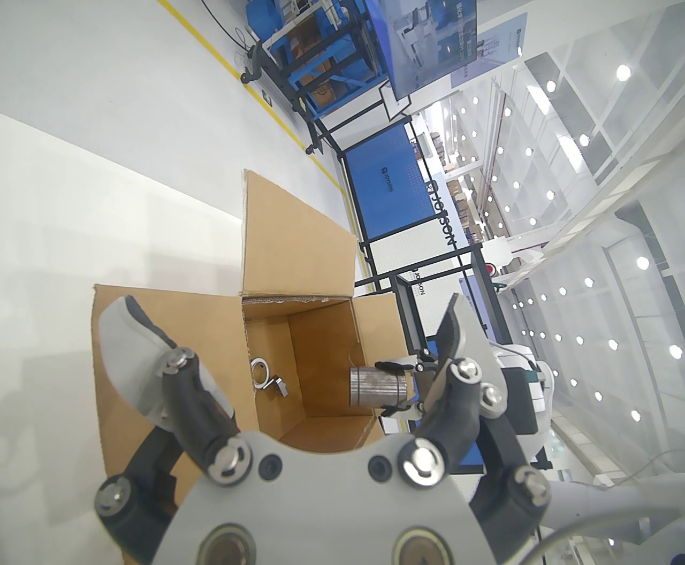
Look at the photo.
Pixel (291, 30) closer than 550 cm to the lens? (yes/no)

yes

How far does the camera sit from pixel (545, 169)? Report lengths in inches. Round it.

I'd say 146 in.

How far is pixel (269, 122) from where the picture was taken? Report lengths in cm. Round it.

Close to 211 cm.

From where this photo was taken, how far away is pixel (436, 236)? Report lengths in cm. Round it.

Its depth is about 311 cm.

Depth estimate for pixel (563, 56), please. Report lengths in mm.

Depth: 2712 mm.

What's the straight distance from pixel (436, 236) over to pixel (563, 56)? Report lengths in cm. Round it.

267 cm

